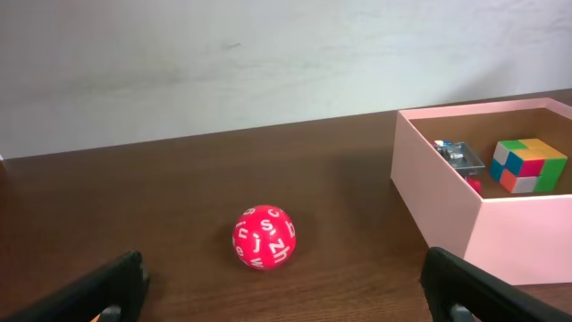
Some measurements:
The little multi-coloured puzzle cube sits 37.9 centimetres from the gripper's fingertips.
